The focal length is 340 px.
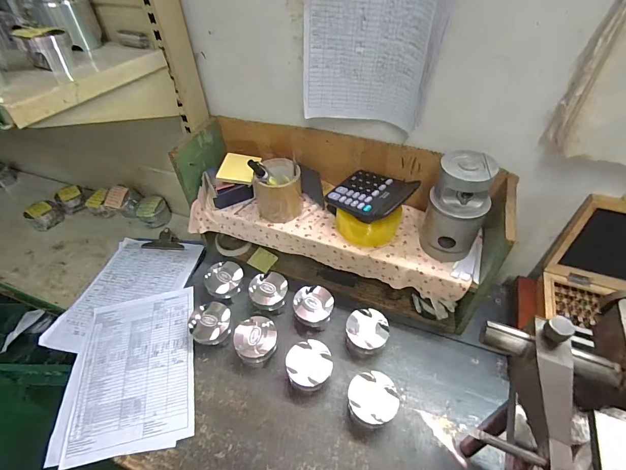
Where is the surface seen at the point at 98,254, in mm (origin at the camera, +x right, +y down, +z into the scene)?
(-571, 52, 899)

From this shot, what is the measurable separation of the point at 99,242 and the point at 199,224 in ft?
1.244

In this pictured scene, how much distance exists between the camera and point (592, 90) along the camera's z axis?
0.438 metres

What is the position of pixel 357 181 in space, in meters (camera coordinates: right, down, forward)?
(0.087, -0.104, 0.654)

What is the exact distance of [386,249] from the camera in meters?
0.620

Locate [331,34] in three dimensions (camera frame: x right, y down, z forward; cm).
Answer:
(2.7, -30.3, 51.1)

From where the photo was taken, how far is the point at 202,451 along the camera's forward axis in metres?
0.551

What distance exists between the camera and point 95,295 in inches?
29.72

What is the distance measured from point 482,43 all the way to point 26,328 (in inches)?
46.24

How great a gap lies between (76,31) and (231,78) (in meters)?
0.262

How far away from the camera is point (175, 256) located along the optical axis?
0.833m

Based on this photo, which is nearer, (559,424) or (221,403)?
(559,424)

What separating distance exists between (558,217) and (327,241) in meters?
0.434

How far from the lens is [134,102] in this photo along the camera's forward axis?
568 mm

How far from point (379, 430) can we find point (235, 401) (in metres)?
0.254

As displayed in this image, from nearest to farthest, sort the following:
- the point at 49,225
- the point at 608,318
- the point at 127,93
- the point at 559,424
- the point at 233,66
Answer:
the point at 559,424, the point at 608,318, the point at 127,93, the point at 233,66, the point at 49,225

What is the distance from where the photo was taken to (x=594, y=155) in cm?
47.7

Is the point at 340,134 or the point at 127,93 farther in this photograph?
the point at 340,134

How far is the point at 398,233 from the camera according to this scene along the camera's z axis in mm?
647

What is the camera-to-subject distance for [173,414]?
0.586 meters

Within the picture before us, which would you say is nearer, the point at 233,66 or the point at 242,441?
the point at 242,441

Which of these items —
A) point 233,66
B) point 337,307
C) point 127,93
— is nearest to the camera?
point 127,93

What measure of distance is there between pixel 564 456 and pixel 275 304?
0.539 m
